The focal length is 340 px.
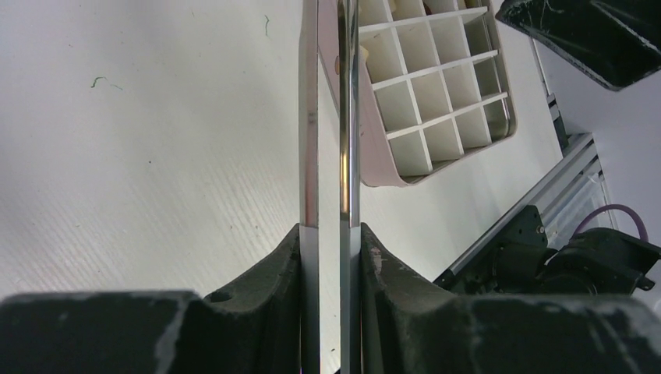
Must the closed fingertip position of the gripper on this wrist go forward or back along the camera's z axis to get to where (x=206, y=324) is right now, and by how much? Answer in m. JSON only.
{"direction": "back", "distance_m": 0.109}

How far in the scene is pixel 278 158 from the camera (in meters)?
0.29

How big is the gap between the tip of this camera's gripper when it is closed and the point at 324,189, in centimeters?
16.1

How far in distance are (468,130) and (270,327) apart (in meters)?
0.34

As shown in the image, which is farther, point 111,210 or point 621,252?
point 621,252

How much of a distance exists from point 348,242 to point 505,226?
40.3cm

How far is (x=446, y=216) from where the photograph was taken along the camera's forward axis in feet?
1.28

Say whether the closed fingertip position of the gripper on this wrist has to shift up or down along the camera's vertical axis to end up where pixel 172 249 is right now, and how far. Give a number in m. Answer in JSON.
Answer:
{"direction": "down", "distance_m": 0.027}

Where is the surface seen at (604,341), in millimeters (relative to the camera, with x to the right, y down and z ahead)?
(25, 14, 31)

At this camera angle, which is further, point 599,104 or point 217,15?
point 599,104

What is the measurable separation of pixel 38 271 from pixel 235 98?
0.17m

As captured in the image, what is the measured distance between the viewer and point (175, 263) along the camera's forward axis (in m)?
0.25

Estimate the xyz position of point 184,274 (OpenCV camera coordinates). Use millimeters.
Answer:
(-115, 65, 254)

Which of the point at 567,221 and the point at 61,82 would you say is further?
the point at 567,221

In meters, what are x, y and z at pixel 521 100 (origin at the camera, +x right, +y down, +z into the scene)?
(0.257, -0.121, 0.463)

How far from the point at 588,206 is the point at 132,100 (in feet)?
2.11

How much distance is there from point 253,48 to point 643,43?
0.820 ft

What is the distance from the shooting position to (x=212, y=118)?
10.34 inches

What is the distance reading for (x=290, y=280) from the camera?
0.09 meters

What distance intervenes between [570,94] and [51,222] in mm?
681

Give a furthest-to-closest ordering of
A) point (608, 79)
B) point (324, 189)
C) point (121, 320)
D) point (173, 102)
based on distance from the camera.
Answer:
point (324, 189) > point (173, 102) > point (608, 79) > point (121, 320)

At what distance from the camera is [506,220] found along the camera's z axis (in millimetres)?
442

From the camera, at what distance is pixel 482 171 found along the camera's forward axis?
16.63 inches

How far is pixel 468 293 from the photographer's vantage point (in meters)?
0.40

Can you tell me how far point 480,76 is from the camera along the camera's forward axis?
358 mm

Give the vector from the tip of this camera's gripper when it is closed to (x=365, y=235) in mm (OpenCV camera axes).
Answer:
(13, -1, -26)

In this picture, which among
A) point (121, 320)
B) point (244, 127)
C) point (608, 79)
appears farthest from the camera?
point (244, 127)
